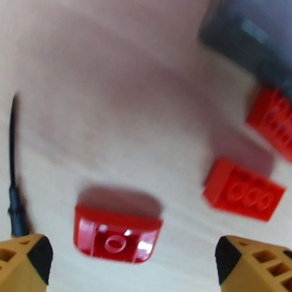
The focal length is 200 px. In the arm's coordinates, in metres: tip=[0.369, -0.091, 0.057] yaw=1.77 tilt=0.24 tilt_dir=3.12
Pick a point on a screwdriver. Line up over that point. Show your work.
Screwdriver: at (13, 192)
Where the gripper would land: (130, 201)
Offset right in the picture ~ -0.087 m
Offset up in the picture ~ 0.007 m
Picture right, in the arm's axes = (cos(yaw), sin(yaw)) = (cos(1.77), sin(1.77)) = (-0.198, 0.980)
Picture up, in the arm's axes = (-sin(yaw), cos(yaw)) = (-0.980, -0.198)
Move = offset right * picture right + offset up * picture up = -0.087 * (-0.198, 0.980) + 0.007 * (-0.980, -0.198) = (0.010, -0.087) m
New position = tip + move = (0.369, -0.091) + (0.010, -0.087) = (0.379, -0.178) m
Length of the move = sqrt(0.010**2 + (-0.087)**2) = 0.088 m
Already lined up (within 0.02 m)? 0.088 >= 0.02, so no
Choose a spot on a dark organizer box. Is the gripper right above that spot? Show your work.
Dark organizer box: at (264, 42)
Where the gripper would land: (130, 201)
Offset right in the picture ~ 0.054 m
Offset up in the picture ~ 0.099 m
Picture right, in the arm's axes = (cos(yaw), sin(yaw)) = (cos(1.77), sin(1.77)) = (-0.198, 0.980)
Picture up, in the arm's axes = (-sin(yaw), cos(yaw)) = (-0.980, -0.198)
Move = offset right * picture right + offset up * picture up = 0.054 * (-0.198, 0.980) + 0.099 * (-0.980, -0.198) = (-0.108, 0.033) m
New position = tip + move = (0.369, -0.091) + (-0.108, 0.033) = (0.261, -0.058) m
Length of the move = sqrt((-0.108)**2 + 0.033**2) = 0.113 m
Lined up (within 0.02 m)? 0.113 >= 0.02, so no
